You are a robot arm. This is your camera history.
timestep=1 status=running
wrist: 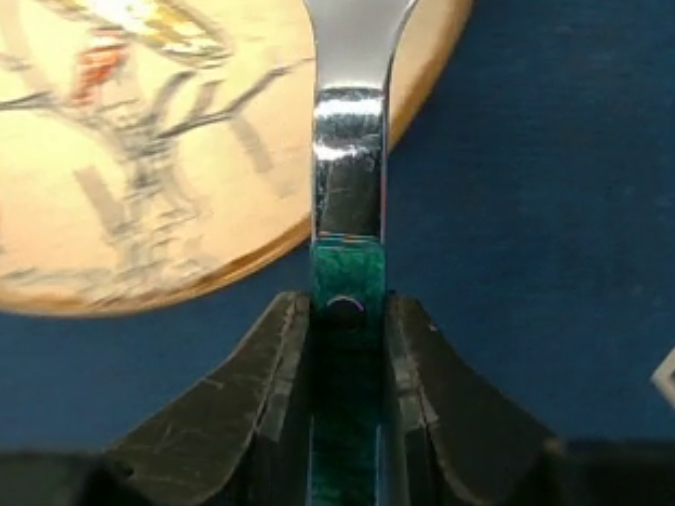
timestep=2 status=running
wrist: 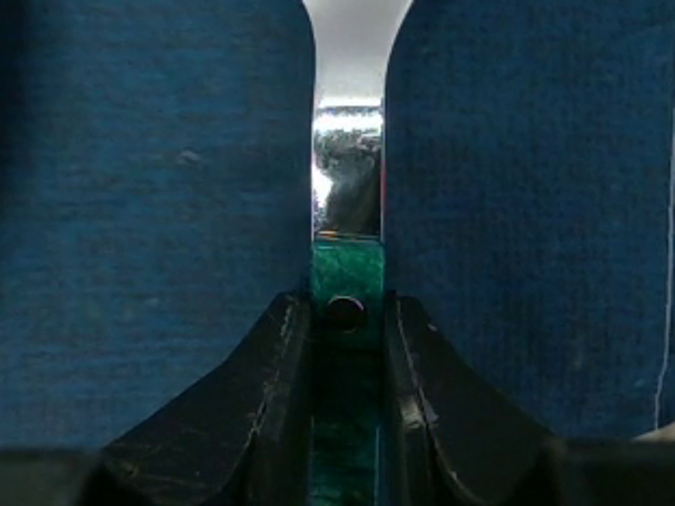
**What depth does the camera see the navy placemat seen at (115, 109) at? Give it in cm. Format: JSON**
{"result_cm": 14.2}

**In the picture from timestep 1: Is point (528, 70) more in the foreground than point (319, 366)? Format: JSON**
{"result": false}

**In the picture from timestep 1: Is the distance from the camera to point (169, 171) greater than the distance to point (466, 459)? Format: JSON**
{"result": true}

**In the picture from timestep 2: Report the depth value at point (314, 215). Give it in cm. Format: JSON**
{"result_cm": 13.2}

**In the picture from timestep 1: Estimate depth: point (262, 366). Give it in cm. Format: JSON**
{"result_cm": 10.7}

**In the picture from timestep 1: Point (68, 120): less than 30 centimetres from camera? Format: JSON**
{"result": true}

